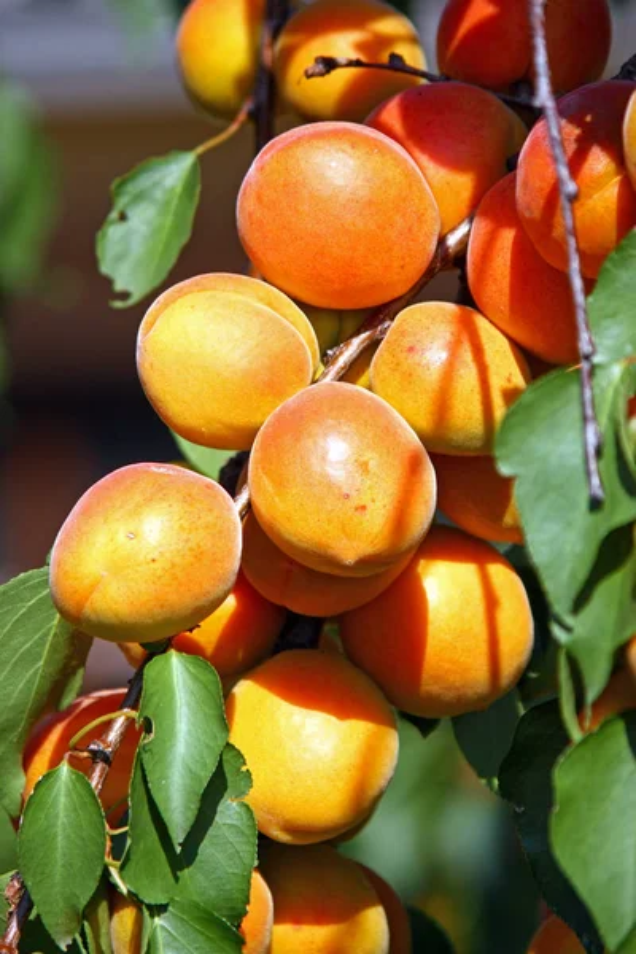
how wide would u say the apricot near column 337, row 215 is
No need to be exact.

Around 5 cm across.

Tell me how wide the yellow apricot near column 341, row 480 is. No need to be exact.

Somewhere near 4 cm.

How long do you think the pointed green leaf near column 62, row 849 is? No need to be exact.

Roughly 4 cm at its longest.

